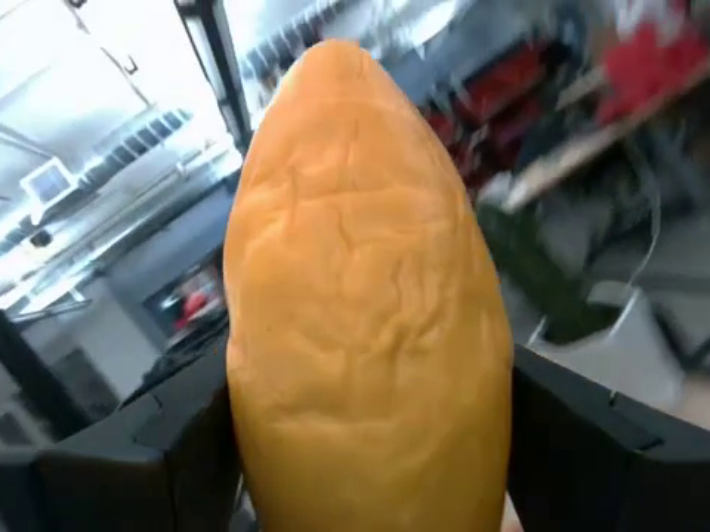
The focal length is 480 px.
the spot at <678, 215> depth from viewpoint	3.15 m
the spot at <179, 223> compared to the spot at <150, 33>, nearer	the spot at <150, 33>
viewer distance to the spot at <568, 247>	3.71 m
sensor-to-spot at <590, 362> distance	0.61 m
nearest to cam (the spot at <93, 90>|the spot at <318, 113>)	the spot at <318, 113>
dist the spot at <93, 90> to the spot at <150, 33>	0.58 m
